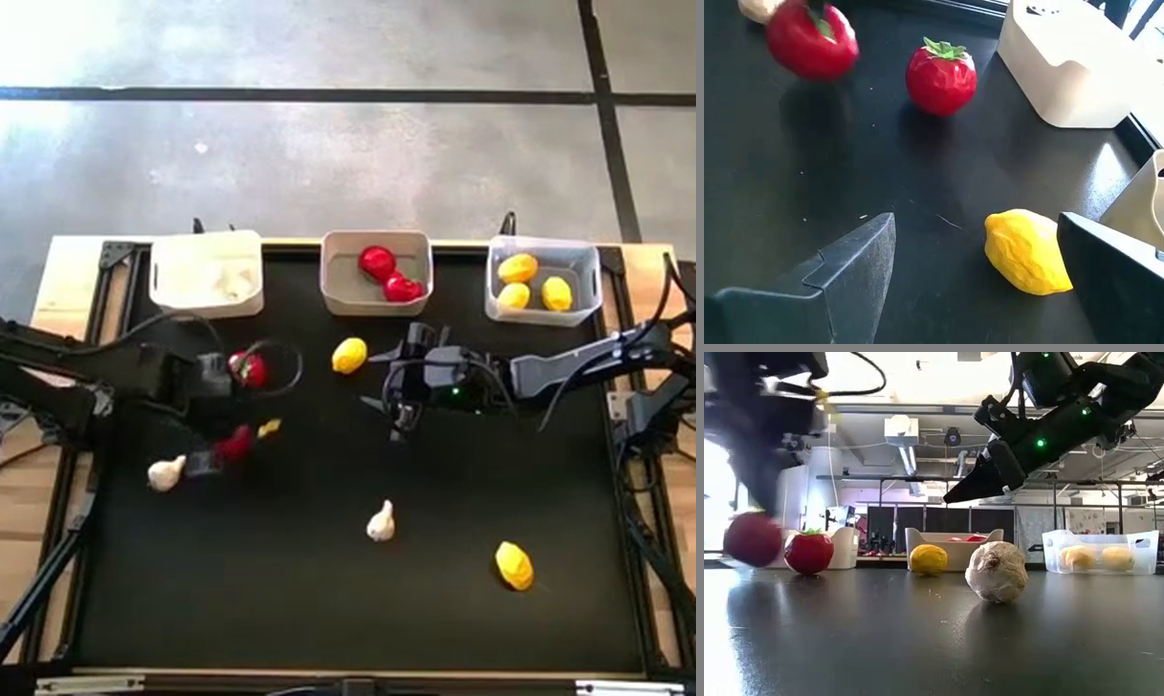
Prompt: Of the surface at [1147, 305] and the loose lemon at [1028, 250], which has the smaller depth? Answer in a sentence.
Response: The surface at [1147, 305] is nearer.

Prompt: Estimate the distance between the camera and the surface at [1019, 240]. No need to be exact. Tell me briefly.
Response: 8 inches, roughly.

Prompt: Which is closer: the surface at [827, 95], the surface at [794, 171]? Answer in a sentence.
Response: The surface at [794, 171] is closer to the camera.

Prompt: Give me the depth of the surface at [1127, 216]. No need to be exact. Tell me briefly.
Response: Around 9 inches.

Prompt: Depth reading at the surface at [978, 315]? No need to be exact. Tell me briefly.
Response: Approximately 8 inches.

Prompt: If I'm looking through this camera, how far away is the surface at [1110, 266]? No need to be exact. Tell me briefly.
Response: Around 3 inches.

Prompt: Give the 3D distance separating the surface at [794, 171] and the loose lemon at [1028, 250]. No need to be exact. Tell me briefly.
Response: 7 inches

Prompt: How far from the surface at [827, 95] is the surface at [1127, 216]? No need to be exact. Tell me briefly.
Response: Looks like 11 inches.

